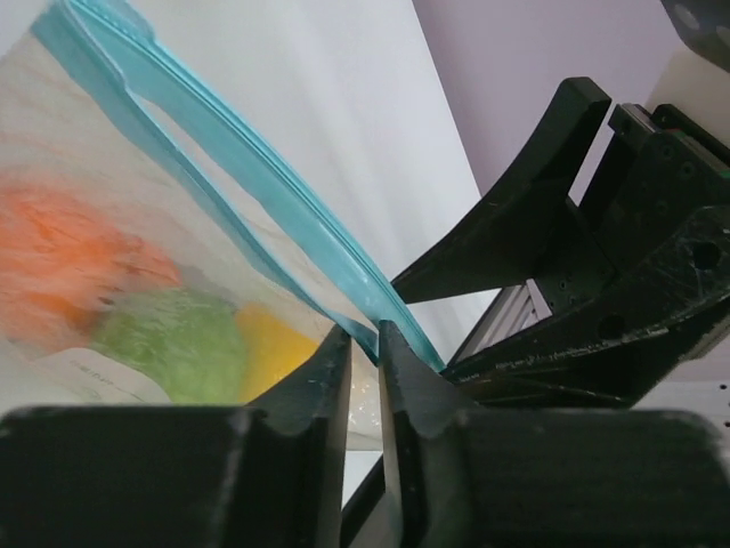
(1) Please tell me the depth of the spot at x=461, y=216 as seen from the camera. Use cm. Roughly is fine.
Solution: 69 centimeters.
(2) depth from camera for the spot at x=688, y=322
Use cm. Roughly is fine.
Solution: 14 centimeters.
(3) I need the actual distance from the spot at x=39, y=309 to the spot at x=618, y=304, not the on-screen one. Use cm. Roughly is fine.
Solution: 25 centimeters.
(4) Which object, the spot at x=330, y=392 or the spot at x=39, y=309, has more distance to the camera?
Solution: The spot at x=39, y=309.
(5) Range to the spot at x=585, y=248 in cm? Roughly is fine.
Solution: 19 centimeters.
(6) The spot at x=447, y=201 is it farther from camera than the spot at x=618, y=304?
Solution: Yes.
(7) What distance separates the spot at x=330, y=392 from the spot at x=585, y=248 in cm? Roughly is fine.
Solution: 15 centimeters.
